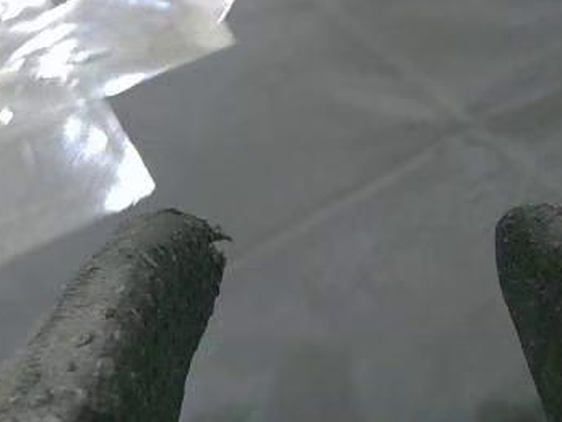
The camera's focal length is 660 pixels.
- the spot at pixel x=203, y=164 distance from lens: 18.9 cm
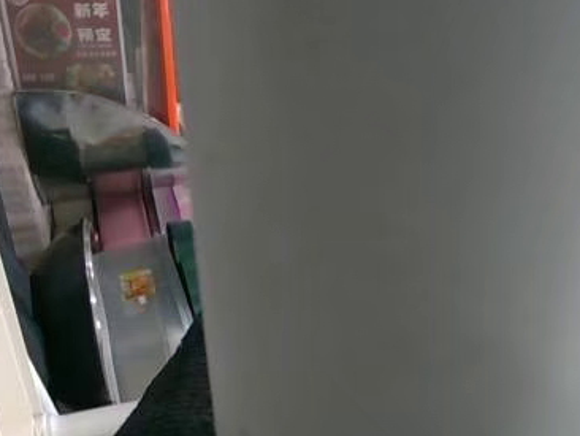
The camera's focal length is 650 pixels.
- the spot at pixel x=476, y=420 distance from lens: 5.3 cm
